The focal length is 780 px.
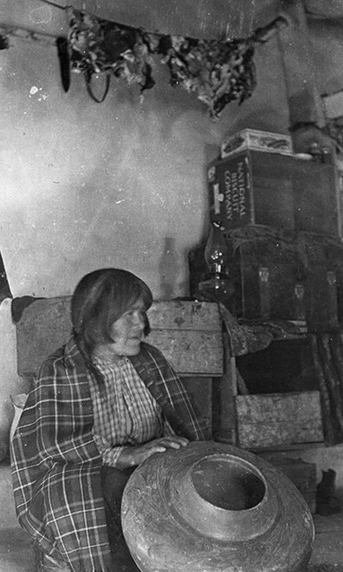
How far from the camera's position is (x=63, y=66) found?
356cm

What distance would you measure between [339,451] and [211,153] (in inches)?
59.1

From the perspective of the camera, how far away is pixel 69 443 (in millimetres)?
3290

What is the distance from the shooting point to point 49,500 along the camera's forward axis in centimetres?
325

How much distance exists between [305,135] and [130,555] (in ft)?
6.78

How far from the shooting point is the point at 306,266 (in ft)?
11.9

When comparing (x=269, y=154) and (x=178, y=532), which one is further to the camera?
(x=269, y=154)

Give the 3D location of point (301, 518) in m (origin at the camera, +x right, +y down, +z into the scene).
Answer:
(0.56, 0.99, 3.27)

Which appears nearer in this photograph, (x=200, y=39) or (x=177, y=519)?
(x=177, y=519)

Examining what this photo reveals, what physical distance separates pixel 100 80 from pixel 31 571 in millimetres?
2191

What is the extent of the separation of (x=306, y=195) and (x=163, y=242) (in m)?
0.73

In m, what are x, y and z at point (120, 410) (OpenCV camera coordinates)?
(-0.22, 0.55, 3.39)

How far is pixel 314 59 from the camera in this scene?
373cm

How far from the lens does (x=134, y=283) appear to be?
347 cm

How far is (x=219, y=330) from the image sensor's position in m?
3.52

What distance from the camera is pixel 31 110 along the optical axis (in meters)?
3.52

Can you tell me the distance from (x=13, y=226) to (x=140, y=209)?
571 millimetres

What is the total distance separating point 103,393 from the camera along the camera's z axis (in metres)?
3.38

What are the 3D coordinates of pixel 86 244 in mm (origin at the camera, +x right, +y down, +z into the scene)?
(-377, -184, 3473)

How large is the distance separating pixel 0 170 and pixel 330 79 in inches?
62.9
